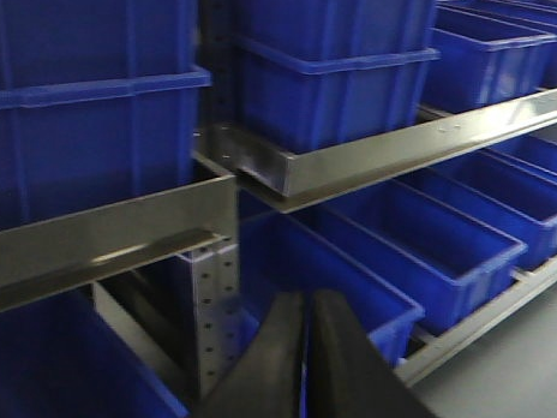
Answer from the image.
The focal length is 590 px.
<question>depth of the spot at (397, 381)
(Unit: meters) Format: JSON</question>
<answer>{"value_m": 0.084}</answer>
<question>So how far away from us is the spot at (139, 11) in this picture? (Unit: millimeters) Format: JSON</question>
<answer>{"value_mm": 692}</answer>
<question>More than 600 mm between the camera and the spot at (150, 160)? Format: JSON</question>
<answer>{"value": true}</answer>
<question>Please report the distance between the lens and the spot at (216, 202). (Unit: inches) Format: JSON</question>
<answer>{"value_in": 34.0}</answer>
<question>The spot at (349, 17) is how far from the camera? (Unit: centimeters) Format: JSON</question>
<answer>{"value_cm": 89.3}</answer>
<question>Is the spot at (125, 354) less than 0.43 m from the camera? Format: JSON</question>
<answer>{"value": false}</answer>
